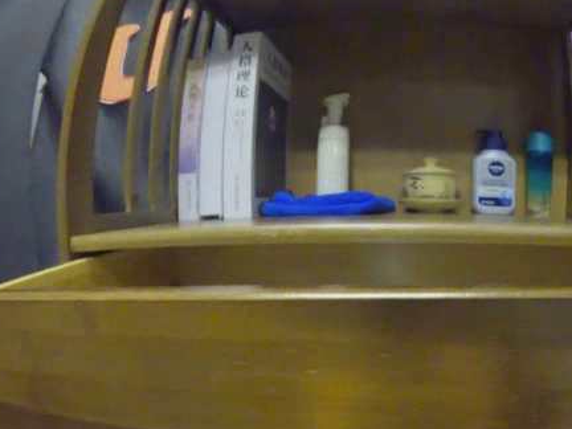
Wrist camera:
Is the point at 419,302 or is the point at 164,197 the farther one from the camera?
the point at 164,197

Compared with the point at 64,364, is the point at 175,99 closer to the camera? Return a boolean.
false

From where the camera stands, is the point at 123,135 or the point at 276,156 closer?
the point at 276,156

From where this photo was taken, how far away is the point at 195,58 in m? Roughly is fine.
0.52 m

